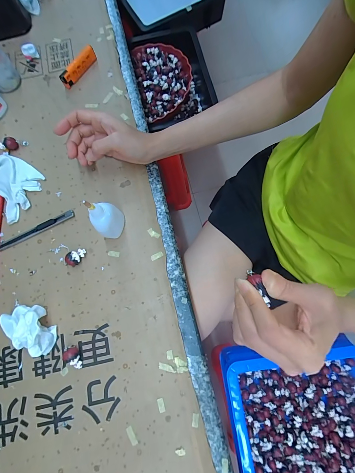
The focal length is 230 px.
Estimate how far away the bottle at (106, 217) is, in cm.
31.6
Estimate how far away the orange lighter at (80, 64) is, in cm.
41.3
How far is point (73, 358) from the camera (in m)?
0.30
